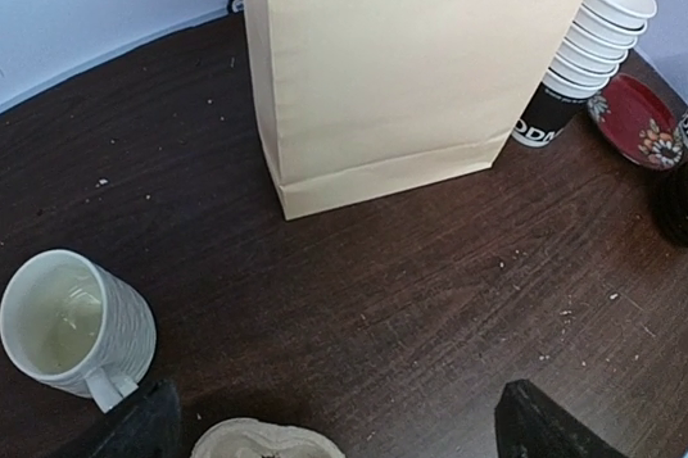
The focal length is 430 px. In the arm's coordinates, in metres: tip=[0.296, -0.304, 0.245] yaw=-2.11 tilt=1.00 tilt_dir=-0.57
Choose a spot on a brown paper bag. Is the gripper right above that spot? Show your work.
Brown paper bag: pixel (410, 17)
Where the gripper would land: (322, 426)
Offset right in the image ≈ 0.037 m
Offset up in the image ≈ 0.185 m
Image right, in the arm's axes = (cos(yaw), sin(yaw)) = (cos(-2.11), sin(-2.11)) = (-0.513, -0.858)
Image up, in the arm's axes = (-sin(yaw), cos(yaw)) = (0.858, -0.513)
Move = offset right * image right + offset up * image up = 0.037 * (-0.513, -0.858) + 0.185 * (0.858, -0.513) = (0.140, -0.127) m
Goal = tip + move = (0.296, -0.304) + (0.140, -0.127) = (0.436, -0.431) m
Length of the move = sqrt(0.140^2 + (-0.127)^2) = 0.189 m
Lined up (within 0.02 m)? 0.189 >= 0.02, so no
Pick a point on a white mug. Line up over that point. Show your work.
White mug: pixel (76, 329)
Where the gripper would land: (322, 426)
Offset right in the image ≈ -0.205 m
Offset up in the image ≈ 0.054 m
Image right, in the arm's axes = (cos(yaw), sin(yaw)) = (cos(-2.11), sin(-2.11)) = (-0.513, -0.858)
Image up, in the arm's axes = (-sin(yaw), cos(yaw)) = (0.858, -0.513)
Move = offset right * image right + offset up * image up = -0.205 * (-0.513, -0.858) + 0.054 * (0.858, -0.513) = (0.151, 0.148) m
Goal = tip + move = (0.296, -0.304) + (0.151, 0.148) = (0.447, -0.156) m
Length of the move = sqrt(0.151^2 + 0.148^2) = 0.211 m
Lined up already (within 0.02 m)? 0.211 >= 0.02, so no
